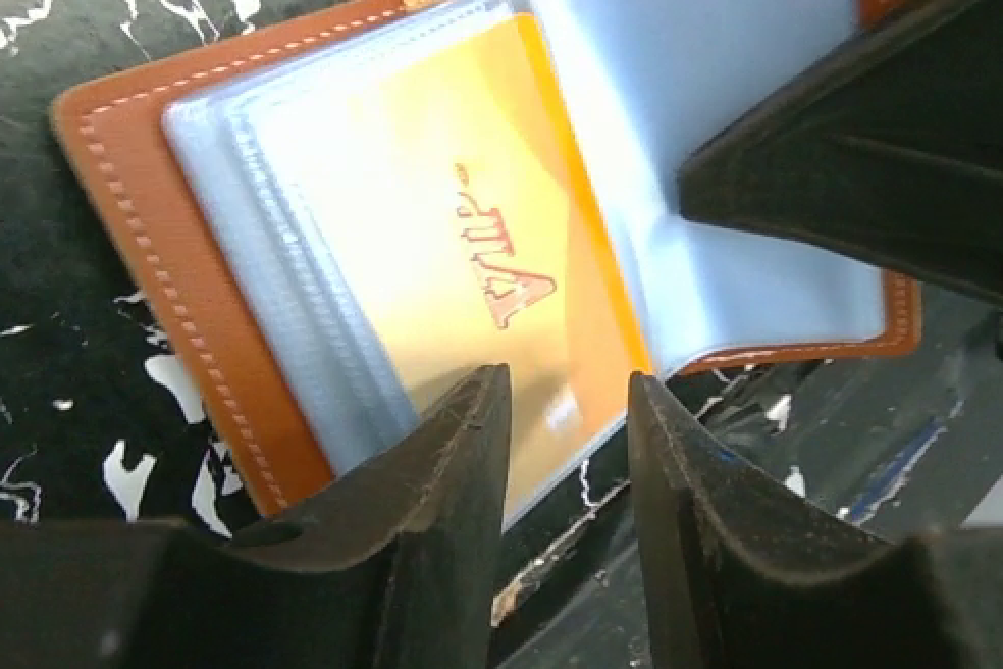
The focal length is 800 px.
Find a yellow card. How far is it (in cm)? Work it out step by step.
Location: (484, 264)
Endpoints: (410, 65), (549, 477)
Apparent size = sqrt((549 - 410)**2 + (477 - 65)**2) = 435 px
Physical size ~ 8.6 cm
Distance = focal length * physical size / apparent size = 800 * 8.6 / 435 = 15.8 cm
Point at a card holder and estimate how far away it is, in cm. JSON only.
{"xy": [675, 19], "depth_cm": 15.7}
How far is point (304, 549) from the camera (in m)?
0.039
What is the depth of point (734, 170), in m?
0.161
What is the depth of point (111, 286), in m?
0.129
